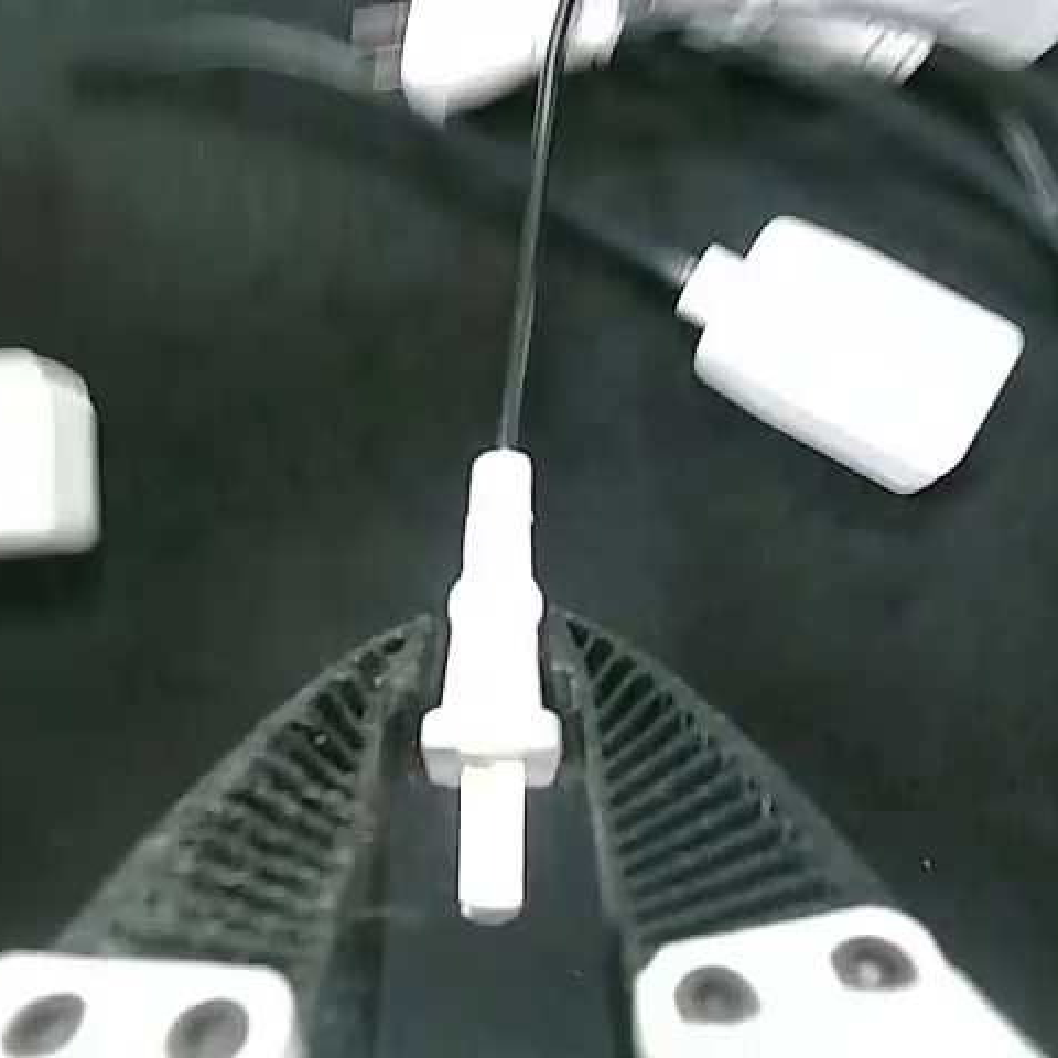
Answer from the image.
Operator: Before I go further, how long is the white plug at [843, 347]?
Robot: I'd guess 5.7 cm.
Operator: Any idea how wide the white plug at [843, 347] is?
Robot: 3.4 cm or so.
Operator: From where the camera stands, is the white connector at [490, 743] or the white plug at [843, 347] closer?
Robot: The white connector, it seems.
